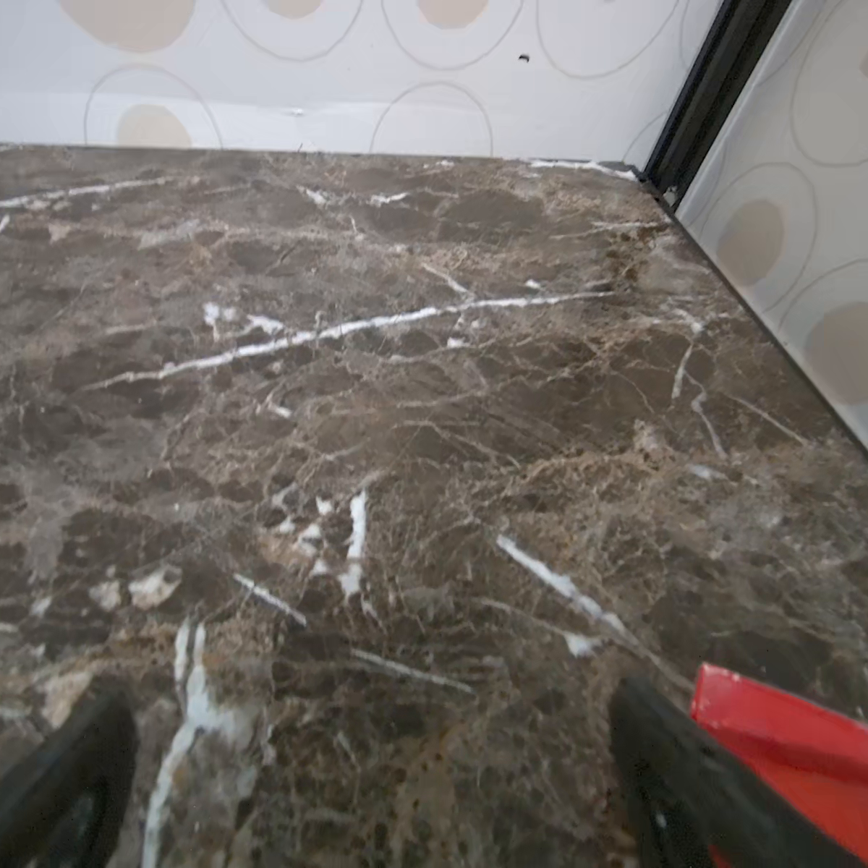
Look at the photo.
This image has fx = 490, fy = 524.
Vertical offset of the red snack packet @ (x=806, y=751) w.r.t. gripper axis, end-effector frame. Down 2.7 cm
The gripper must shift which way to line up with the red snack packet @ (x=806, y=751), left or right? Right
How far in the gripper's pointing direction does the red snack packet @ (x=806, y=751) lie beyond the fingertips? About 0.9 cm
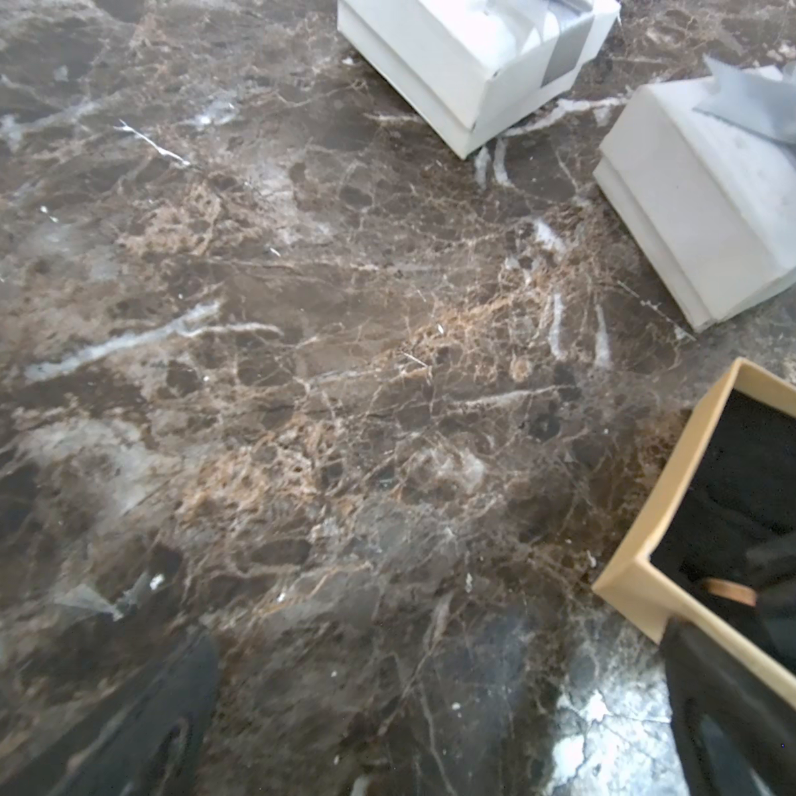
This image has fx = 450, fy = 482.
Vertical offset of the tan lift-off lid box @ (x=641, y=586) w.r.t. gripper axis, end-effector frame. Up 0.5 cm
The gripper must shift which way to line up with the tan lift-off lid box @ (x=641, y=586), left or right? Right
How far in the gripper's pointing direction does the tan lift-off lid box @ (x=641, y=586) lie beyond the fingertips? About 1.0 cm
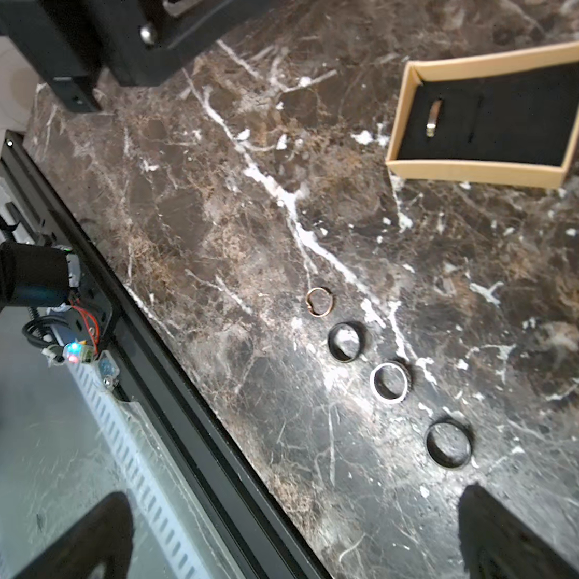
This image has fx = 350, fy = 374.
Vertical offset of the open box @ (x=476, y=170) w.r.t. gripper axis, end-effector frame. Up 6.9 cm
The gripper must shift which way to line up with the open box @ (x=476, y=170), left or right? Right
How far in the gripper's pointing direction does the open box @ (x=476, y=170) lie beyond the fingertips? About 11.0 cm
